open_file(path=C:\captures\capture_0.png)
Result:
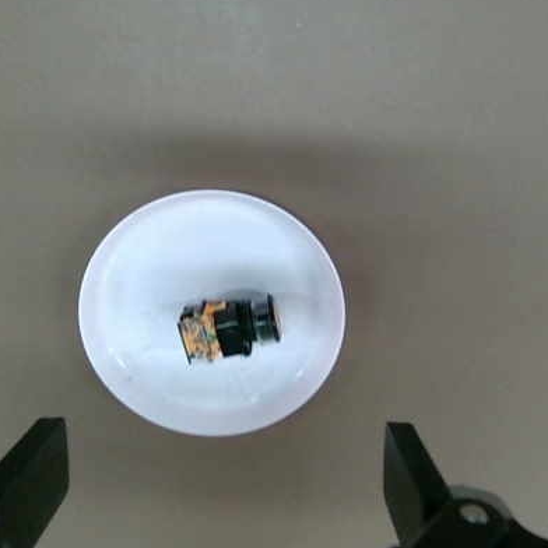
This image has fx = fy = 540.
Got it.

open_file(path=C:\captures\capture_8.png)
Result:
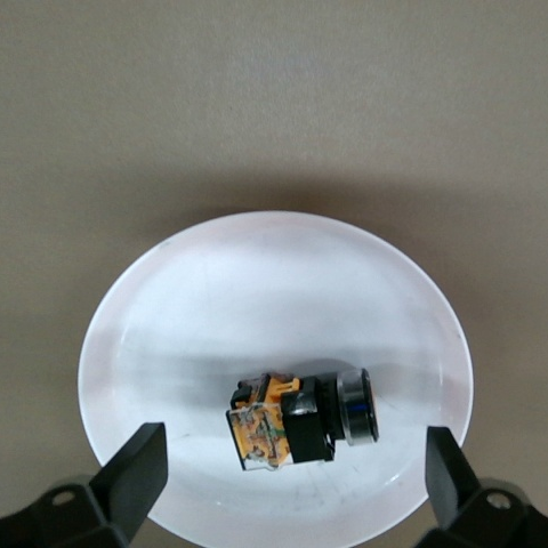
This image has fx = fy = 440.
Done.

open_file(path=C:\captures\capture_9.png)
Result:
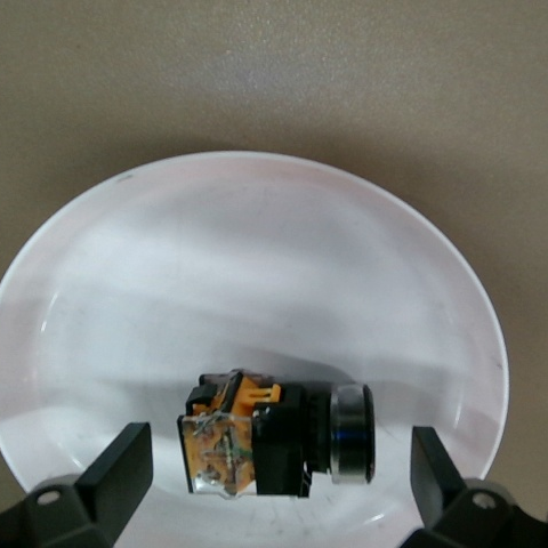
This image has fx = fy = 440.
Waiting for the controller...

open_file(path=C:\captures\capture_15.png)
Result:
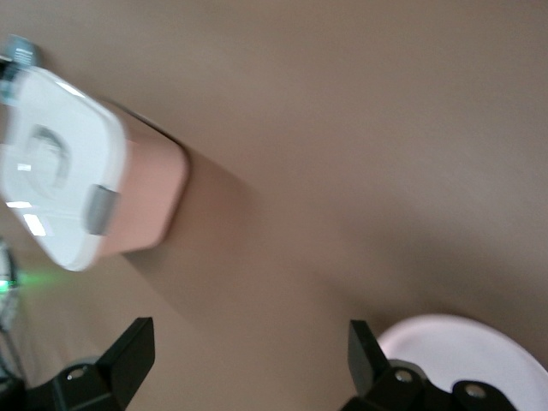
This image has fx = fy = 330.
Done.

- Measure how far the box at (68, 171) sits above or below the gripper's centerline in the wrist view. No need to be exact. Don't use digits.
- seven centimetres up
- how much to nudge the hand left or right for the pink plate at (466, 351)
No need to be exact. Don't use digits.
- twenty-one centimetres right
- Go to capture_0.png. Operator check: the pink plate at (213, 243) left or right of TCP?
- left
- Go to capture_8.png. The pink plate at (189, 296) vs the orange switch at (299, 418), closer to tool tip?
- the orange switch
